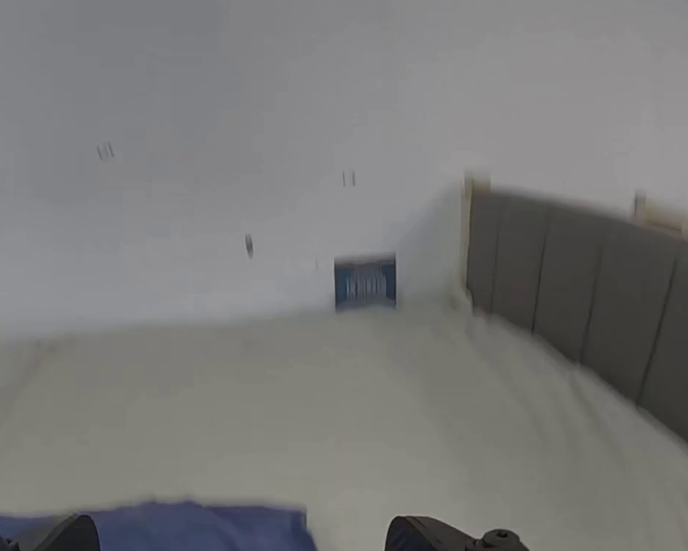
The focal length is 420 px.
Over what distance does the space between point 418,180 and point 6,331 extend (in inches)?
48.99

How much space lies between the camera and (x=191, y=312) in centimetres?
105.7

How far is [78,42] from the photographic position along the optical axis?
0.817m

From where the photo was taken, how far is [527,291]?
852 millimetres

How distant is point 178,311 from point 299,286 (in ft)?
1.093

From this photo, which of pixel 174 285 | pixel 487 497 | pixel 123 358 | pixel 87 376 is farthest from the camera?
pixel 174 285

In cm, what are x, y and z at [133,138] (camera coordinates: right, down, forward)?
(-49.9, -36.0, 91.9)

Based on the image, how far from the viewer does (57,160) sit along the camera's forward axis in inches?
34.26

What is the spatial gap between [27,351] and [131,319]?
29.5cm

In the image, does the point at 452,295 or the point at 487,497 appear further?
the point at 452,295

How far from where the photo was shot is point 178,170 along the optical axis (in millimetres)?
970

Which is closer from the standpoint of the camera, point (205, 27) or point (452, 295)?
point (205, 27)

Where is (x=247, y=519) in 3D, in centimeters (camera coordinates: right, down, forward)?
(-9.3, 25.8, 38.3)

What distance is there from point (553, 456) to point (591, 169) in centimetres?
116.6

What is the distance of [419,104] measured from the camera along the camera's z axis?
110.1 cm

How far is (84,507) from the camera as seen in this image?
37.9cm

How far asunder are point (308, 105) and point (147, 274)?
23.79 inches

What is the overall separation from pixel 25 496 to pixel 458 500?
0.552 meters

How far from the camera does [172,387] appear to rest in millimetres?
678

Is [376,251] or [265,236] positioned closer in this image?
[265,236]

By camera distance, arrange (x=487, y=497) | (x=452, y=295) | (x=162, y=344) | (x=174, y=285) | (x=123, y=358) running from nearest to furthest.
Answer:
(x=487, y=497)
(x=123, y=358)
(x=162, y=344)
(x=174, y=285)
(x=452, y=295)

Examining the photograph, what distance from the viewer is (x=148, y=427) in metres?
0.557

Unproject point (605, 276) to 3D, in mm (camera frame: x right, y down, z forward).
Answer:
(446, -14, 638)
